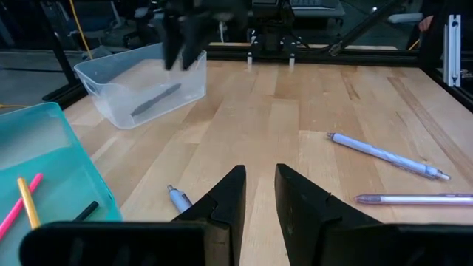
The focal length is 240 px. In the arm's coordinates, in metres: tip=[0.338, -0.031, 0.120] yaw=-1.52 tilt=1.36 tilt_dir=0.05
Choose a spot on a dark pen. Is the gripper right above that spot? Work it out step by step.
Dark pen: pixel (154, 100)
Where the gripper would land: below the image
Gap right in the image ≈ -0.148 m
Gap up in the image ≈ 0.276 m
Image right, in the arm's axes = (cos(yaw), sin(yaw)) = (cos(-1.52), sin(-1.52)) = (0.051, -0.999)
Image up, in the arm's axes = (-sin(yaw), cos(yaw)) = (0.999, 0.051)
Move = gap right * image right + gap up * image up = -0.148 * (0.051, -0.999) + 0.276 * (0.999, 0.051) = (0.268, 0.162) m
Target = tip + move = (0.338, -0.031) + (0.268, 0.162) = (0.606, 0.131) m
Length of the move = sqrt(0.268^2 + 0.162^2) = 0.313 m
Lined up (within 0.02 m)? 0.313 >= 0.02, so no
